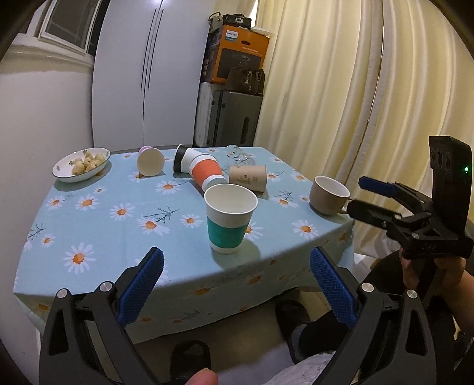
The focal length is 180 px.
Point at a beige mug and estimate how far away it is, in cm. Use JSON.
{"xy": [329, 194], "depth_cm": 38.2}
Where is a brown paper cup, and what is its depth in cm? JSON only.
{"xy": [248, 177], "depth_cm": 42.4}
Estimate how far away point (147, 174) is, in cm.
43.1
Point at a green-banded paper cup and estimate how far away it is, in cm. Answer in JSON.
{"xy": [229, 217], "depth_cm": 23.0}
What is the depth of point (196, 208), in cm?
36.7
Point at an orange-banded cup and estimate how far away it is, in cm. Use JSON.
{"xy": [207, 173], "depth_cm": 38.8}
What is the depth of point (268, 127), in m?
1.34
